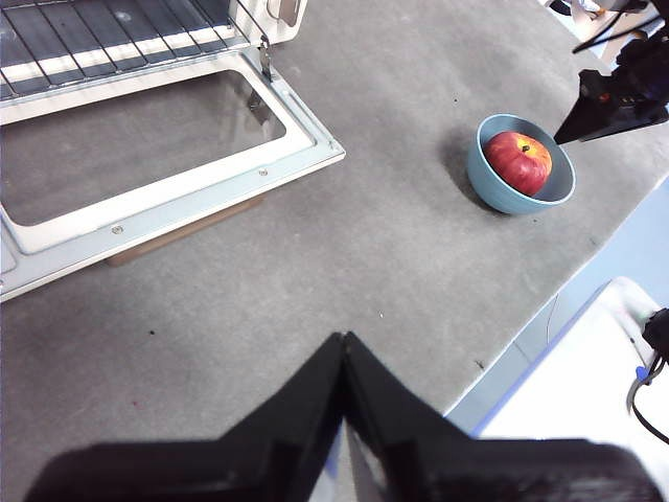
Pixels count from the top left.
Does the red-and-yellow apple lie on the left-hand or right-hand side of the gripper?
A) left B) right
B) right

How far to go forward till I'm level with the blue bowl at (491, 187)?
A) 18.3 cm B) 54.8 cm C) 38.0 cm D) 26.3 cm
C) 38.0 cm

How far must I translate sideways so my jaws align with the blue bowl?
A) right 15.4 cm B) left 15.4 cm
A) right 15.4 cm

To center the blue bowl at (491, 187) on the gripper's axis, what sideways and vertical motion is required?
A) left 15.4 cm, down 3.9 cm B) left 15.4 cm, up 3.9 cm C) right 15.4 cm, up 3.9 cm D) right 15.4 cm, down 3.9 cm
D) right 15.4 cm, down 3.9 cm

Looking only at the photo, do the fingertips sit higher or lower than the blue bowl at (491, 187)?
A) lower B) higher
A) lower

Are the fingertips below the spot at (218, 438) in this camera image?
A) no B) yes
A) no

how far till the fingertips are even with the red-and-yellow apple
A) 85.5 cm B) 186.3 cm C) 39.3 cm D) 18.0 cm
C) 39.3 cm

